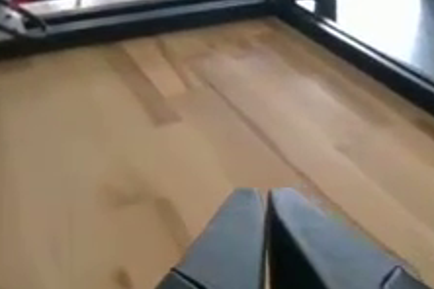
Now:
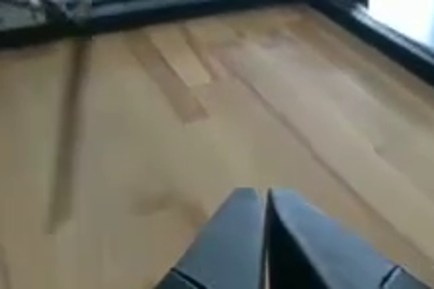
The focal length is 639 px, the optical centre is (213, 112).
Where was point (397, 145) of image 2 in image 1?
[358, 144]
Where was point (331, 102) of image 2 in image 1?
[297, 107]
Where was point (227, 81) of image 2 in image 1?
[200, 89]
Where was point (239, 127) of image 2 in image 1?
[209, 131]
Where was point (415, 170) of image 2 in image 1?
[374, 167]
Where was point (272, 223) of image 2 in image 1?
on the gripper
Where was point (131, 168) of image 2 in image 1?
[106, 169]
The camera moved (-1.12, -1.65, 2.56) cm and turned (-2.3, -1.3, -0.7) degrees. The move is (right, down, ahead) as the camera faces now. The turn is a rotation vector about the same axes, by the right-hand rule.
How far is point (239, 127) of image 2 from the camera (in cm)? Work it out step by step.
Match in image 1: (209, 131)
Lens distortion: small
With the camera's turn undone = (209, 131) rotated by (2.3, 1.3, 0.7) degrees = (223, 105)
Parallax in y = 105 - 127 = -22 px
Pixels from centre = 105 - 112 = -7 px
Depth = (focal length × move down - pixels from centre × move ahead) / parallax = (639 × (-1.65) - (-7) × 2.56) / (-22) = (-1054.35 - (-17.92)) / (-22) = -1036.43 / (-22) = 47.1 cm
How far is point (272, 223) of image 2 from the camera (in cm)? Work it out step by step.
Match in image 1: it moves with the camera, so can't triangulate
Depth ≈ 9.2 cm
